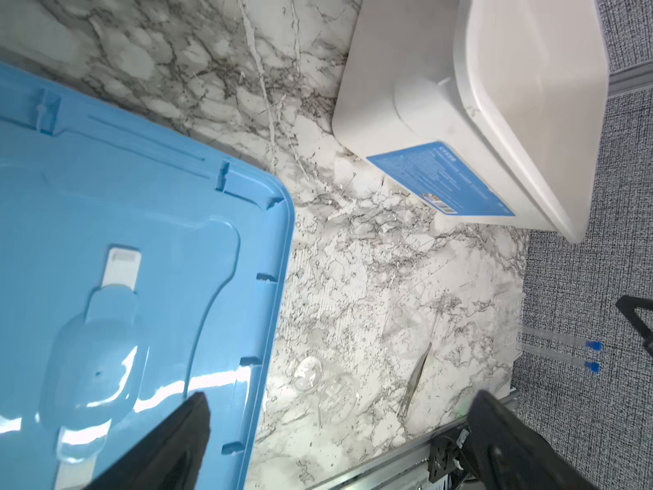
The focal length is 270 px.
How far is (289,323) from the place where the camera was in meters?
0.291

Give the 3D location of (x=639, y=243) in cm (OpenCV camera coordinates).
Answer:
(68.4, -0.4, 56.5)

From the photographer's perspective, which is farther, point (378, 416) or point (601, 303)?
point (601, 303)

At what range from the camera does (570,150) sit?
0.357 meters

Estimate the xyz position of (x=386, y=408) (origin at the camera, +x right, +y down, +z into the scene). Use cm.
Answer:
(8.7, 22.1, 38.7)

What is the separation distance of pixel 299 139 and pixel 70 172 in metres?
0.180

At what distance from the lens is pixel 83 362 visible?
193 millimetres

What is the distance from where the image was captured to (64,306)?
0.187 meters

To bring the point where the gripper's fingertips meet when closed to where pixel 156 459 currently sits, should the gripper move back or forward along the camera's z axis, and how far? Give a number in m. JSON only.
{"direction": "back", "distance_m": 0.024}

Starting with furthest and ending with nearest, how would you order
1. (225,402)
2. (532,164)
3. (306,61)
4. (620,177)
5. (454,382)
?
(620,177) > (454,382) > (306,61) > (225,402) > (532,164)

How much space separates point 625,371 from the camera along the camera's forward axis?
0.553 m

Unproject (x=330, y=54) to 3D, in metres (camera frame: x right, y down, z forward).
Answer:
(0.005, -0.193, 0.302)

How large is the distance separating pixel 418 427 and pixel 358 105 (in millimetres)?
457

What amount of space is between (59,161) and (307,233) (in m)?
0.192

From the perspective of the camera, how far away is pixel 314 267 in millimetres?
304

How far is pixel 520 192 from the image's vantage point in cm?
26.8

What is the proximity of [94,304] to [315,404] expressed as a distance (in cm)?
23.3

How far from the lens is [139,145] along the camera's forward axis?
0.674ft

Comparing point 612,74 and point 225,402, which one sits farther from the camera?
point 612,74

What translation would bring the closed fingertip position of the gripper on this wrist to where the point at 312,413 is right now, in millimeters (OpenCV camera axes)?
(-19, 129, 220)

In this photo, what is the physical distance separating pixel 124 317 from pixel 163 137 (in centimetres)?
12.6

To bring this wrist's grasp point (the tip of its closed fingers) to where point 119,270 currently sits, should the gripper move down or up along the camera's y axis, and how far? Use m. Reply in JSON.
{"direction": "up", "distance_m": 0.036}

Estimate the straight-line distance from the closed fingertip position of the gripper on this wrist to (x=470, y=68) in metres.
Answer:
0.176

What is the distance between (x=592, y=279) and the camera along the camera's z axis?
2.022ft

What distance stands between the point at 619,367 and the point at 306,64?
0.832 m

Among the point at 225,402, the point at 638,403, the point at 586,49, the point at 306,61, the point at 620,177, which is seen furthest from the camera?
the point at 620,177

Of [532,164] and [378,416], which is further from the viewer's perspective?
[378,416]
